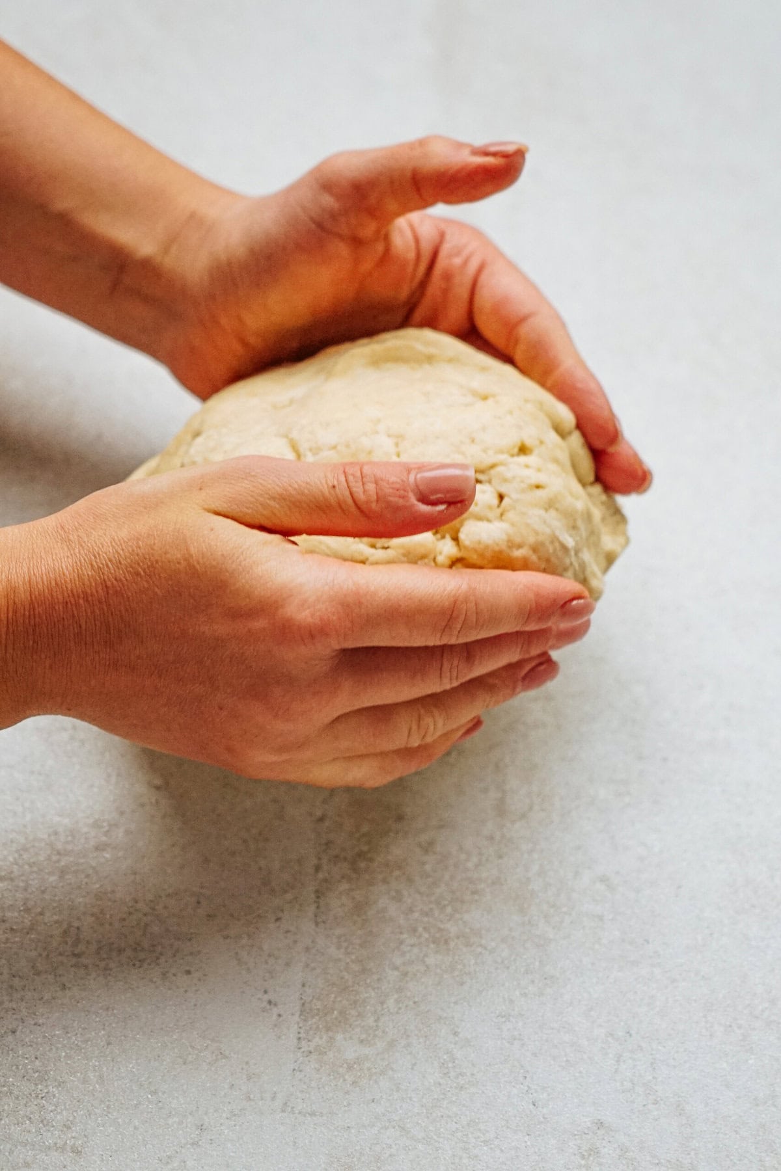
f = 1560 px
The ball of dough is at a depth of eighteen inches.
